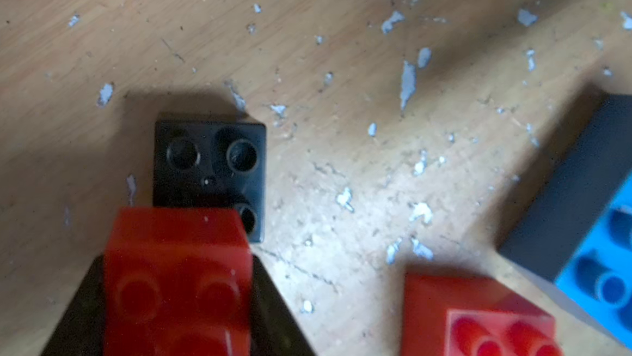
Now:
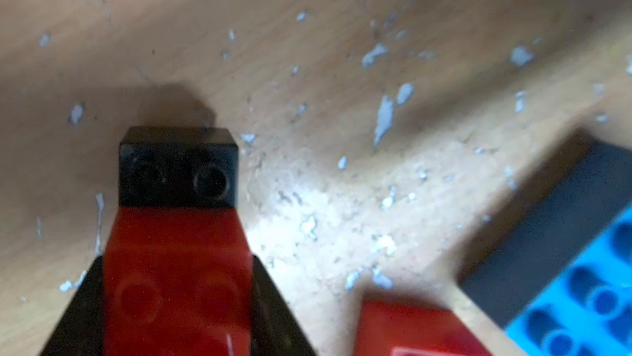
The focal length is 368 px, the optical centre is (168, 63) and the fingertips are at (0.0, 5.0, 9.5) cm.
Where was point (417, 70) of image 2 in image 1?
[434, 34]
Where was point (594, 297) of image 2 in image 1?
out of view
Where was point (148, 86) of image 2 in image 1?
[177, 62]
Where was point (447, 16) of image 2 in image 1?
out of view
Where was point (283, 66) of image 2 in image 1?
[307, 37]
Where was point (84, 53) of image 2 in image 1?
[113, 31]
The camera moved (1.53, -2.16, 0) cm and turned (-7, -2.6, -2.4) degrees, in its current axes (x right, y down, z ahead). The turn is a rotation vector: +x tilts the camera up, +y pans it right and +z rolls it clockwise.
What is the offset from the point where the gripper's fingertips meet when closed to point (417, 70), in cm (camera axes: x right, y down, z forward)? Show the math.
In image 1: (434, 34)
Lens distortion: small
Without the rotation = (434, 34) rotated by (7, 2.6, 2.4) degrees = (467, -2)
Parallax in y = -2 - 70 = -72 px
Pixels from centre = -2 - 63 = -65 px
Depth = (focal length · move down - pixels from centre · move ahead) / parallax = (368 · (-2.16) - (-65) · 0) / (-72) = (-794.88 - 0) / (-72) = -794.88 / (-72) = 11.0 cm
Right of the camera = (x - centre x) · depth / focal length = (417 - 168) · 11.0 / 368 = 7.4 cm
Down from the camera = (y - centre y) · depth / focal length = (70 - 63) · 11.0 / 368 = 0.2 cm
From the fingertips = (right, down, depth) - fingertips = (7.4, 0.2, 11.0) - (0.0, 5.0, 9.5) = (7.4, -4.8, 1.5) cm
Would the fingertips close on that exact spot? no
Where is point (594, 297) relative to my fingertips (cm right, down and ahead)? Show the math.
In image 1: out of view, so can't triangulate
Depth by eye ≈ 10.1 cm
Right of the camera ≈ 11.8 cm
Down from the camera ≈ 6.1 cm
From the fingertips = (right, down, depth) - fingertips = (11.8, 6.1, 10.1) - (0.0, 5.0, 9.5) = (11.8, 1.1, 0.6) cm
Would the fingertips close on that exact spot? no
